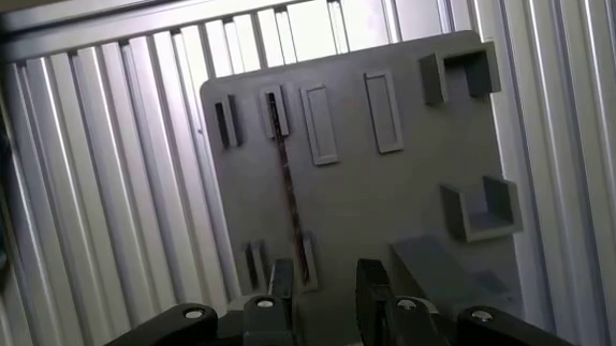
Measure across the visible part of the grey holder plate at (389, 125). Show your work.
Real span ≈ 20.5 cm
Edges: (227, 220), (500, 170)
Span in the image = √((500 - 227)² + (220 - 170)²) = 278 px
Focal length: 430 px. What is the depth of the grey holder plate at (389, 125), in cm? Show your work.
Distance = focal length × real span / span in the image = 430 × 20.5 / 278 = 31.7 cm
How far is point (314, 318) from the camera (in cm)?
32.2
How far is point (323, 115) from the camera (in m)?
0.303
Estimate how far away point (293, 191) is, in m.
0.312
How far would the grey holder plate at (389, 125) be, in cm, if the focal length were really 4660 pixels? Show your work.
Distance = focal length × real span / span in the image = 4660 × 20.5 / 278 = 343.6 cm
